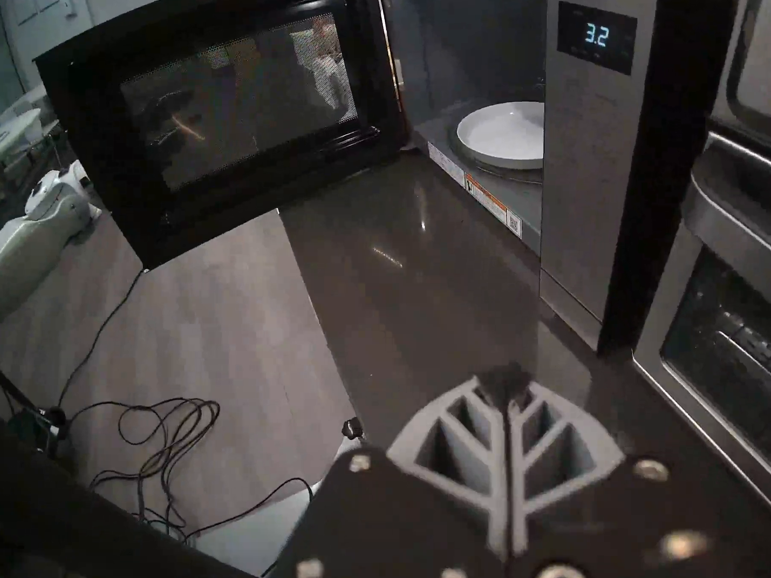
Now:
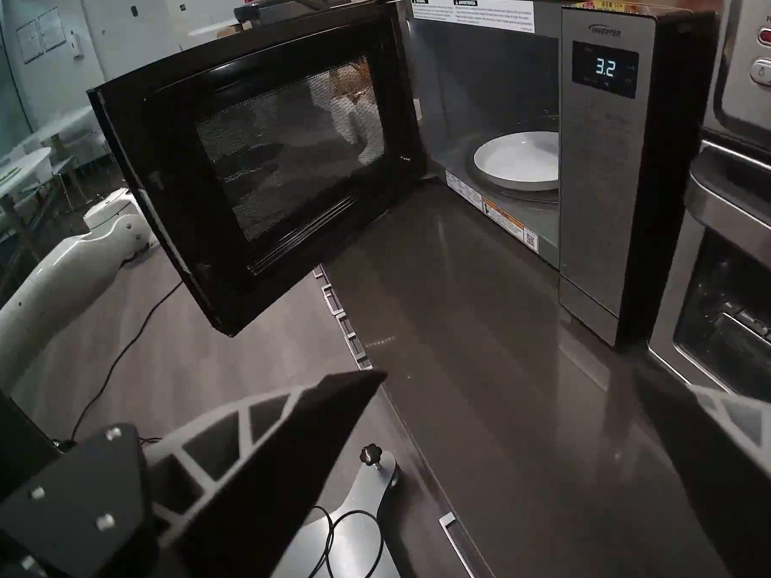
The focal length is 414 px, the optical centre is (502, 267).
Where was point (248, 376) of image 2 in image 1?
[229, 342]
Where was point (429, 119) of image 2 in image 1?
[411, 85]
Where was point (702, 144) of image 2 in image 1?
[708, 137]
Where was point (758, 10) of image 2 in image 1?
out of view
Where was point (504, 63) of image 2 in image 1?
[496, 24]
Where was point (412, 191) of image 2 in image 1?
[388, 161]
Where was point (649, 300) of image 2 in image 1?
[637, 304]
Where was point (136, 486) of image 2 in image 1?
on the gripper
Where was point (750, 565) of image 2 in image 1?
on the gripper
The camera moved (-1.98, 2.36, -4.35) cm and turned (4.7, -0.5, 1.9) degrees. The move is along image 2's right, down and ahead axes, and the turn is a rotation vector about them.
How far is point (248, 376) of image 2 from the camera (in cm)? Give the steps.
In image 1: (229, 342)
Lens distortion: too large to triangulate
Estimated depth ≈ 150.0 cm
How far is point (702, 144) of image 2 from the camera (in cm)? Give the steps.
In image 1: (708, 137)
Lens distortion: small
Corrected for the turn = (708, 137) rotated by (-4.7, 0.5, -1.9) degrees = (704, 166)
Parallax in y = 166 − 144 = 22 px
Pixels from centre = 166 − 267 = -101 px
Depth = (focal length × move down − pixels from centre × move ahead) / parallax = (414 × 2.36 − (-101) × (-4.35)) / 22 = (977.04 − 439.35) / 22 = 537.69 / 22 = 24.4 cm
